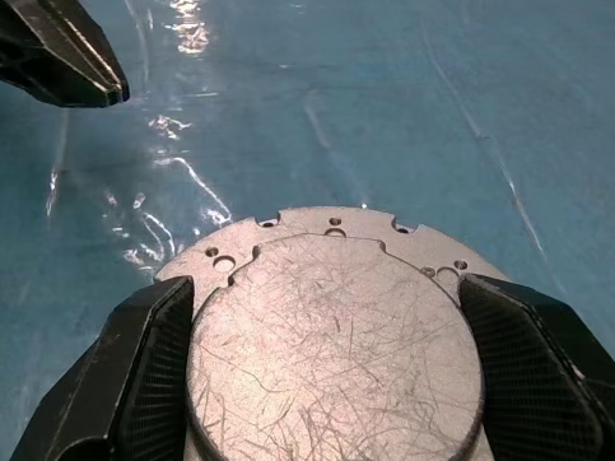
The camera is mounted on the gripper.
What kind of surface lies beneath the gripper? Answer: It is a shiny, blue-green surface that looks like creased plastic sheeting.
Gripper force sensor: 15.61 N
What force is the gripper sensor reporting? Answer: The gripper force sensor reports 15.61 N.
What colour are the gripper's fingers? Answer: The gripper's fingers are black.
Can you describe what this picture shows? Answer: A scratched, round metal object sits between two dark gripper fingers above a glossy blue-green surface, with another dark object at the upper left.
Pick the nearer of the flat round scratched lid located at <332, 372> and the point at <443, 164>. Answer in a sentence. Answer: The flat round scratched lid located at <332, 372> is the nearer one.
